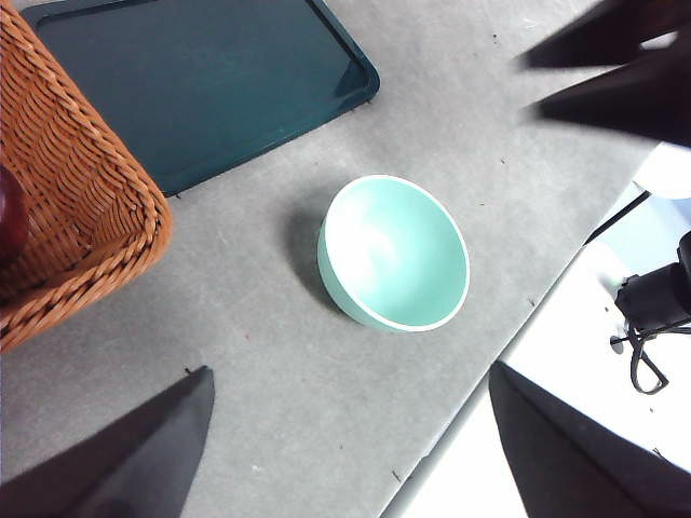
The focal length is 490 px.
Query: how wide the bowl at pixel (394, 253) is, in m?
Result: 0.116 m
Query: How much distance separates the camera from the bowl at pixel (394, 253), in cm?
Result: 41.6 cm
